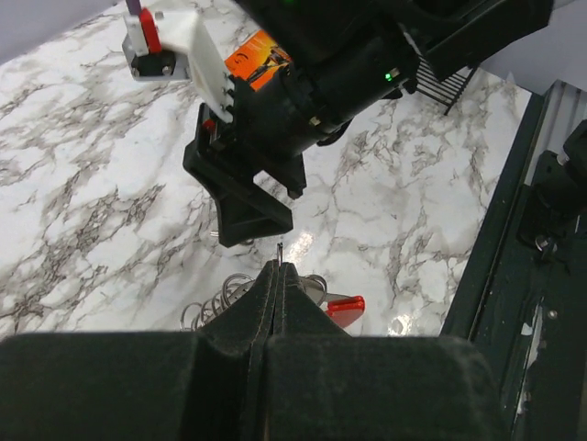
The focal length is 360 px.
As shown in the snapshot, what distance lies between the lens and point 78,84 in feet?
1.715

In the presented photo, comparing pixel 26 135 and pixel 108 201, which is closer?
pixel 108 201

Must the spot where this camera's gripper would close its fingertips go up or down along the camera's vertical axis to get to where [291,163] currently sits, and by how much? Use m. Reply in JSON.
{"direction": "up", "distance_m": 0.066}

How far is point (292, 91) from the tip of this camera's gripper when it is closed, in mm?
131

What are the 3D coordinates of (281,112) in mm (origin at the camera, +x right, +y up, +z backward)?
(-10, 74, -236)

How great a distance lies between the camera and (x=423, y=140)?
1.838 feet

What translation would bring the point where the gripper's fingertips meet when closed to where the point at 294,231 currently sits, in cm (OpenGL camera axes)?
(0.5, 1.0, -29.8)

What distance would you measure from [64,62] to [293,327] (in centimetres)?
63.8

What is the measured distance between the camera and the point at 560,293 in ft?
1.482

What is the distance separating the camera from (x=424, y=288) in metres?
0.433

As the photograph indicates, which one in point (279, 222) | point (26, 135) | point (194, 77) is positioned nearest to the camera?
point (194, 77)

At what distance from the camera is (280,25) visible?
0.181 m

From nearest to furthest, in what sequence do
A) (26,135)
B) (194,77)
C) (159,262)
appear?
1. (194,77)
2. (159,262)
3. (26,135)

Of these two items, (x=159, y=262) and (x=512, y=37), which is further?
(x=159, y=262)

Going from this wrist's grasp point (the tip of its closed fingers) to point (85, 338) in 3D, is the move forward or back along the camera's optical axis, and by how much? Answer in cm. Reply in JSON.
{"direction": "back", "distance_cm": 11.6}

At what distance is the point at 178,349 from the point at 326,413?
1.5 centimetres

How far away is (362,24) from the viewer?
18.9 centimetres

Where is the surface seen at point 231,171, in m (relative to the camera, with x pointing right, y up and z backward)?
(-0.043, 0.035, -0.238)

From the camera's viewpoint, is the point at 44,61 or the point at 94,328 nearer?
the point at 94,328

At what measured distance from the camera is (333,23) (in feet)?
0.600

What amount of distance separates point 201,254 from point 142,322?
0.095 meters

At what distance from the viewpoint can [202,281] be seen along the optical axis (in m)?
0.400

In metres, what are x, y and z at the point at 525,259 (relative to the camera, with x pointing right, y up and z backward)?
(0.305, -0.046, -0.473)

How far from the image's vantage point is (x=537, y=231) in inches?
19.35

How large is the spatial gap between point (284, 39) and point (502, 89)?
624 millimetres

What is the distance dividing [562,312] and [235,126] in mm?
455

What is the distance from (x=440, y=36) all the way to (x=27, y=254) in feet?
1.444
